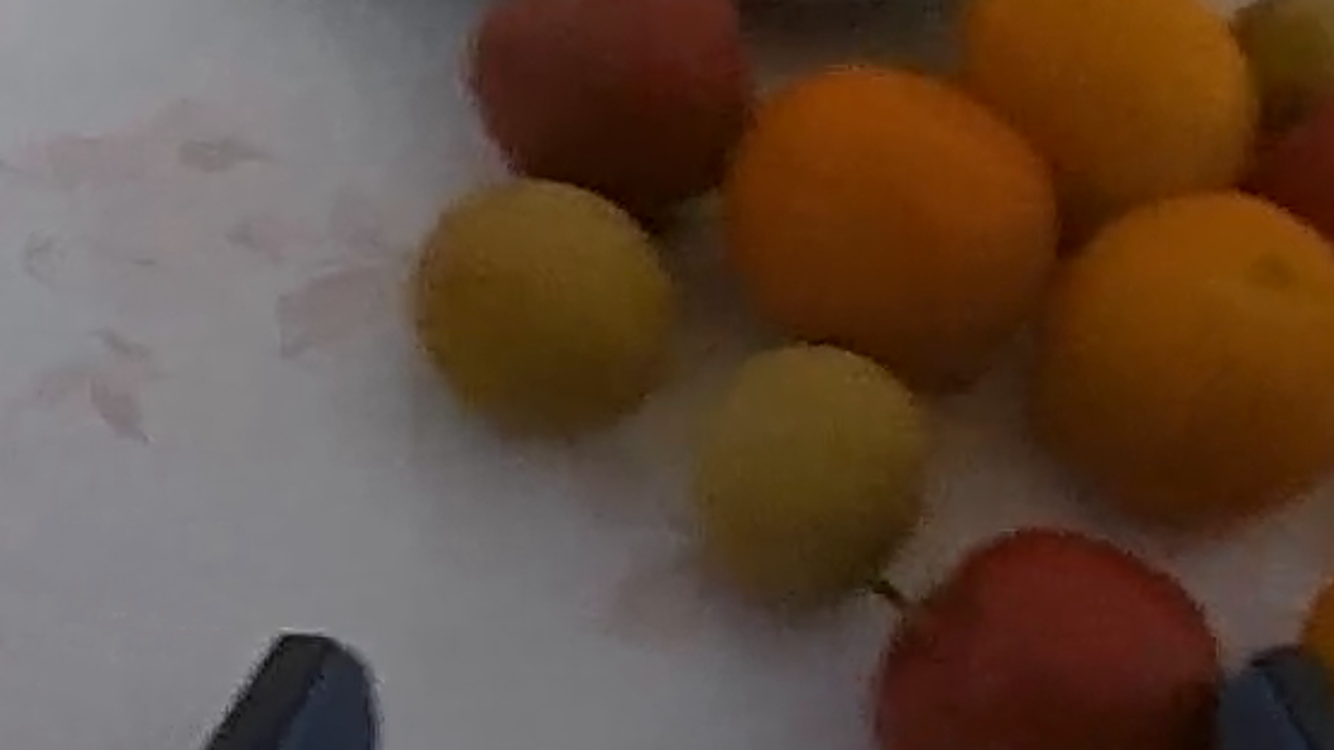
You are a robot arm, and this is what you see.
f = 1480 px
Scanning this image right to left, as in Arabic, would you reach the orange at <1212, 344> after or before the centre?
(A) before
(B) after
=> (A)
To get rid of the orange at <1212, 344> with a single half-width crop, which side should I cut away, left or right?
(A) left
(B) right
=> (B)
